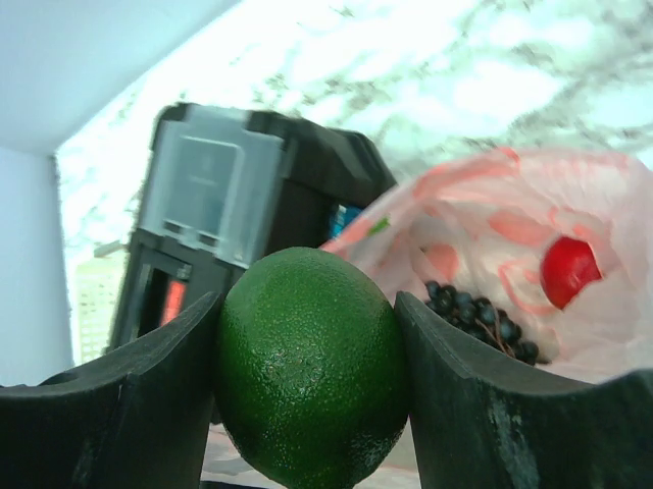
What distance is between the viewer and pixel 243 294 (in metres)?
0.123

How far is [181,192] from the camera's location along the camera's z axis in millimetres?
347

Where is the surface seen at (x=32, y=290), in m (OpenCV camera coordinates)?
(-0.608, 0.091, 0.809)

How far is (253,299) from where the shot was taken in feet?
0.390

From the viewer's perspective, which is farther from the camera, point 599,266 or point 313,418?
point 599,266

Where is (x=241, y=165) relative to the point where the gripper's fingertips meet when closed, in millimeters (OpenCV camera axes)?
(-63, -83, 164)

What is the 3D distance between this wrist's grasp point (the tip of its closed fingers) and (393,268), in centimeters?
26.2

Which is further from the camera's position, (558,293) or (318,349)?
(558,293)

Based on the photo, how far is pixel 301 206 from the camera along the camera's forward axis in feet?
0.972

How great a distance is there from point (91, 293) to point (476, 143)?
63.9 cm

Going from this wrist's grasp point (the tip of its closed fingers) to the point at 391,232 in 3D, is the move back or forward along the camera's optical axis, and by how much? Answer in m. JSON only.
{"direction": "forward", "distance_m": 0.140}

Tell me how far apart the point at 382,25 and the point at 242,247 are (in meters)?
0.356

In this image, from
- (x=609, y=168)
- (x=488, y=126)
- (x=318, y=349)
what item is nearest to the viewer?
(x=318, y=349)

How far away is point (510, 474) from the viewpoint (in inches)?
2.43

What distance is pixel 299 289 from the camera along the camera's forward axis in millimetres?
117

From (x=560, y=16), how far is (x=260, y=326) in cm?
45.1

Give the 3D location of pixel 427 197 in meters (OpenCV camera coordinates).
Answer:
(0.068, -0.034, 0.279)

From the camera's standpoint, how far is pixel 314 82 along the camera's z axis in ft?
1.763

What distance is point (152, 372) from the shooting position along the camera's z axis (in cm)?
8.2

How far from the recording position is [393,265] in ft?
1.298

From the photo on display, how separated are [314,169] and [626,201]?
0.647ft

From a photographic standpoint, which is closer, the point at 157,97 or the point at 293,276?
the point at 293,276

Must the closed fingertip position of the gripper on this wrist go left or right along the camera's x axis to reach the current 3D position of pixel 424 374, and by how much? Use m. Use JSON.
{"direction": "right", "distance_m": 0.031}

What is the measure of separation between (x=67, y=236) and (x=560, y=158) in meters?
0.903

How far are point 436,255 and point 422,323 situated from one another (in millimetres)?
341

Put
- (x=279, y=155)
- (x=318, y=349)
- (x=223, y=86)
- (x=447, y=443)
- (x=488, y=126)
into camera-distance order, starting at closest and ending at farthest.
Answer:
(x=447, y=443) → (x=318, y=349) → (x=279, y=155) → (x=488, y=126) → (x=223, y=86)

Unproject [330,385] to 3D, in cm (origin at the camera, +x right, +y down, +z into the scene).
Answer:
(0.0, 3.6, 10.4)
